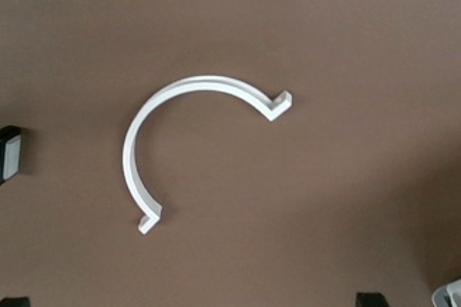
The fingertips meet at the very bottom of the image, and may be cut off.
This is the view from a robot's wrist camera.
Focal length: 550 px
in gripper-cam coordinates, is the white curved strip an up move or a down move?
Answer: up
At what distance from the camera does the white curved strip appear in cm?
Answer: 49.9
